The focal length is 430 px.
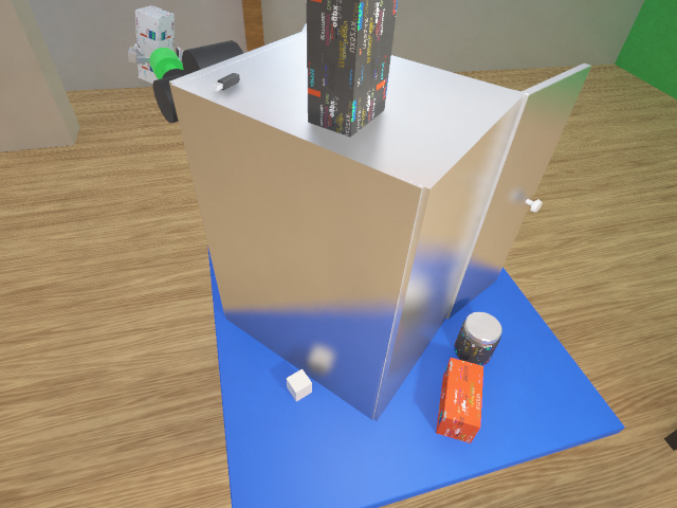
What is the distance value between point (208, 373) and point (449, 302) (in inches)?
44.00

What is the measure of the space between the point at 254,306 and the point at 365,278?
0.343m

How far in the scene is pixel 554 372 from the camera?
91.8cm

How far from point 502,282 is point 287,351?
58.9 centimetres

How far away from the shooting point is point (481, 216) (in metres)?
0.791

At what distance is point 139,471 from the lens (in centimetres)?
140.9

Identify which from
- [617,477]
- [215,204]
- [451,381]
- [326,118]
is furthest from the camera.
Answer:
[617,477]

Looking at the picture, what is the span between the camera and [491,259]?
96.6cm

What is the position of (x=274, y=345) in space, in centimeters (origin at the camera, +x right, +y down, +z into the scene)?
(-13.6, 19.4, 90.4)

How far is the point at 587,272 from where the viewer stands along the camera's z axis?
7.083 ft

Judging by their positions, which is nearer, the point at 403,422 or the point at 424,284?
the point at 424,284

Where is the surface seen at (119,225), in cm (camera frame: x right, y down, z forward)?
(-116.9, -14.9, 227.2)

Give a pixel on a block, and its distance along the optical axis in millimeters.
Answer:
(299, 384), 833 millimeters

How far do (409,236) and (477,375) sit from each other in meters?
0.457

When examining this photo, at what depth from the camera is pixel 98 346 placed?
1740 millimetres

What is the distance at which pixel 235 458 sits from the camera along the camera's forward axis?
2.510 ft

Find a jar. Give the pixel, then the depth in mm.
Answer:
(478,338), 856 mm

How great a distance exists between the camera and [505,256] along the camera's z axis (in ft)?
3.372

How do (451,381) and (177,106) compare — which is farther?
(451,381)

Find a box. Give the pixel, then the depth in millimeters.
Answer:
[152,35], 1171 millimeters
